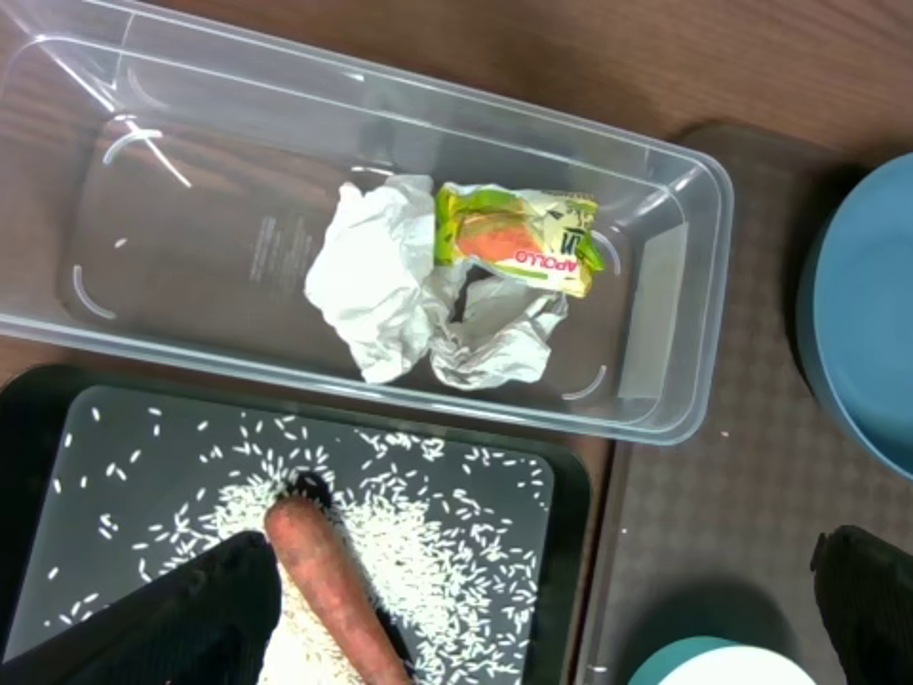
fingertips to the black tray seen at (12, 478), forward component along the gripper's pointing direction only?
0.156 m
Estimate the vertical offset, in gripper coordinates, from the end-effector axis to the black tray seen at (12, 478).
Down by 0.109 m
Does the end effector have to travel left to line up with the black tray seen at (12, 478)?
Yes
